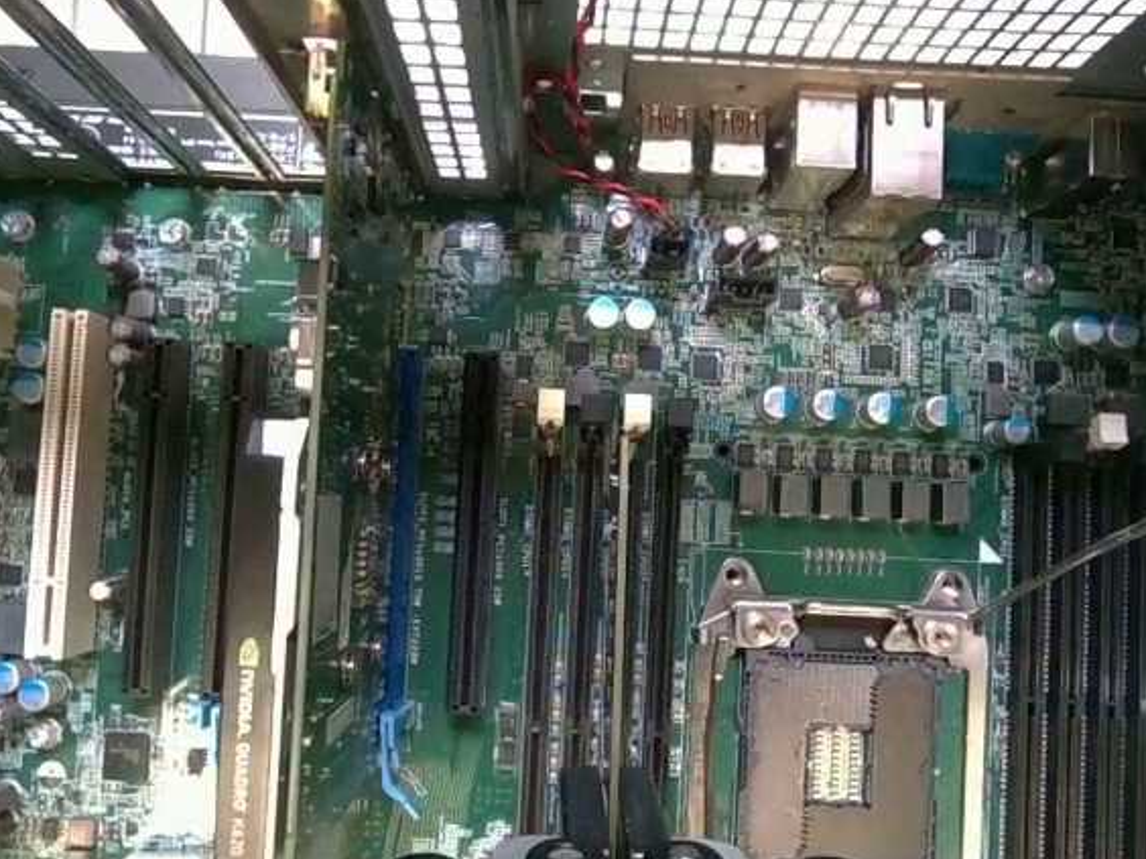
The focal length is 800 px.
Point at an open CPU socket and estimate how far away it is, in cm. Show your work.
Location: (834, 750)
Edges: (689, 721), (983, 736)
Span in the image = sqrt((983 - 689)**2 + (736 - 721)**2) = 294 px
Actual span ~ 7.6 cm
Distance from the camera = focal length * actual span / span in the image = 800 * 7.6 / 294 = 20.7 cm
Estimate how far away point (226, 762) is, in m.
0.14
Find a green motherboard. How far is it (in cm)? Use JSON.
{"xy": [850, 293], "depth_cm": 20.3}
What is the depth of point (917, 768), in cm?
20.2
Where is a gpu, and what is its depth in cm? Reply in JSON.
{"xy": [261, 661], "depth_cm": 13.6}
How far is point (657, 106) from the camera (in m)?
0.19
